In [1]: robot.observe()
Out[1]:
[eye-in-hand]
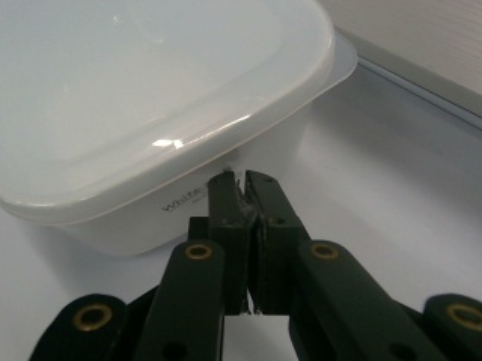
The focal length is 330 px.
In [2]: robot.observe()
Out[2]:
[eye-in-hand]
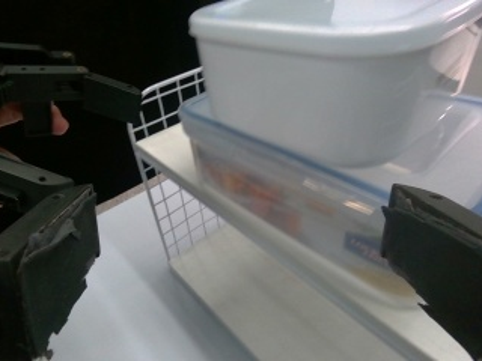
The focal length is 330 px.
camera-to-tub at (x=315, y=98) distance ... 15.3 cm.
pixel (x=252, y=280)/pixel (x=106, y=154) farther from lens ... Pixel (x=106, y=154).
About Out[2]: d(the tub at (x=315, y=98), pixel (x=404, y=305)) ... 11.4 cm.
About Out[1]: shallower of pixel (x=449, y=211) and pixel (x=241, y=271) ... Pixel (x=241, y=271).
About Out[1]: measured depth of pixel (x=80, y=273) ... 13.3 cm.
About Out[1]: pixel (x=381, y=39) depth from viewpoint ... 16.3 cm.
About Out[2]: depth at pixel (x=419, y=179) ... 15.4 cm.
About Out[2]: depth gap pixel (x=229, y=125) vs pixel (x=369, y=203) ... 5.8 cm.
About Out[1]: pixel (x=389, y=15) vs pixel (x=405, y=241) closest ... Pixel (x=405, y=241).
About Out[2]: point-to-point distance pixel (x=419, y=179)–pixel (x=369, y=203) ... 2.7 cm.
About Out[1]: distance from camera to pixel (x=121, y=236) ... 9.5 cm.
